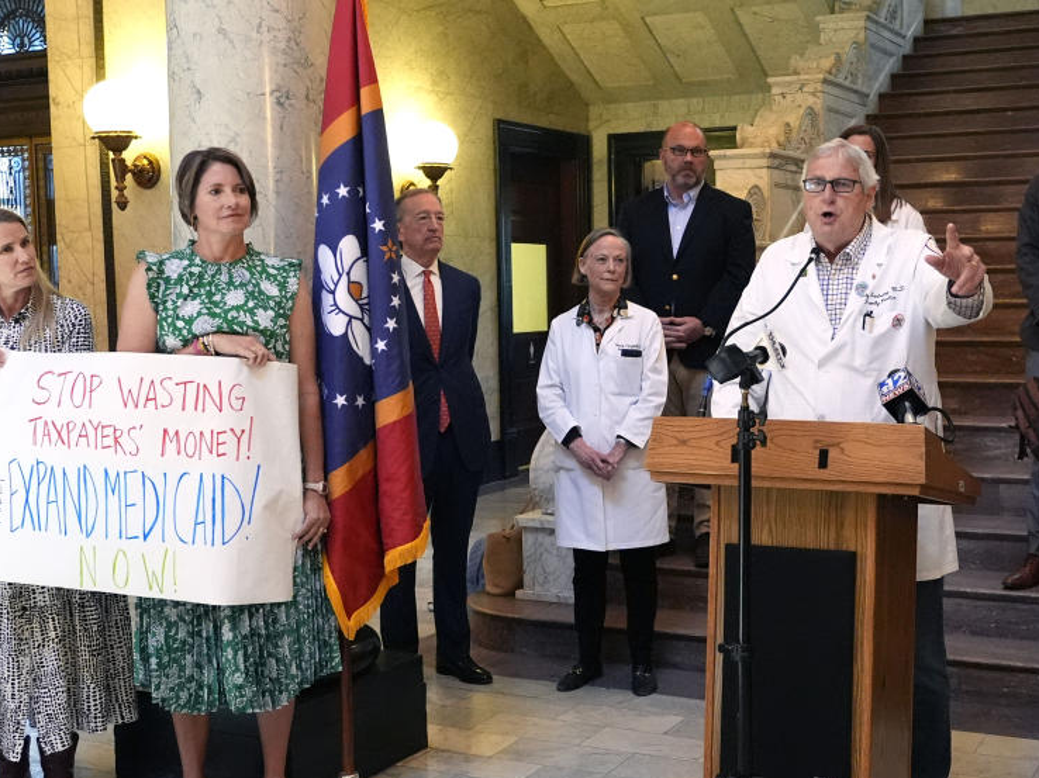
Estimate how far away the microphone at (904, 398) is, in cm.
285.5
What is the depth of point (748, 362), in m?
2.625
